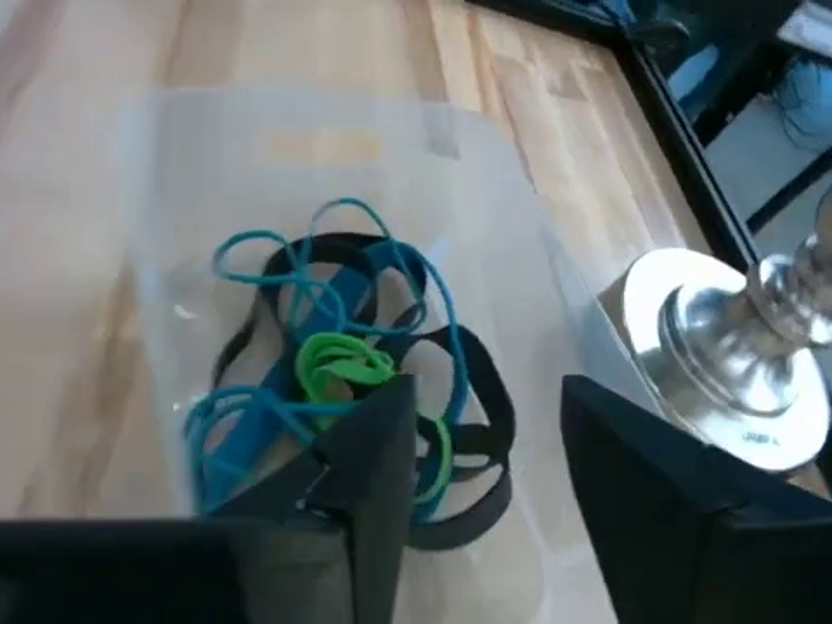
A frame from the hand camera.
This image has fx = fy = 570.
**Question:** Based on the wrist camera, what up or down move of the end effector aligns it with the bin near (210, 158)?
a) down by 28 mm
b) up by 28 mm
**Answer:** b)

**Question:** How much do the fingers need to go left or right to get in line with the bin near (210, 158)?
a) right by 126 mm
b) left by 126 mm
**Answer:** b)

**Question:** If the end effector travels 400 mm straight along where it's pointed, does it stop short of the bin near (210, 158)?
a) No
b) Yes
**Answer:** a)

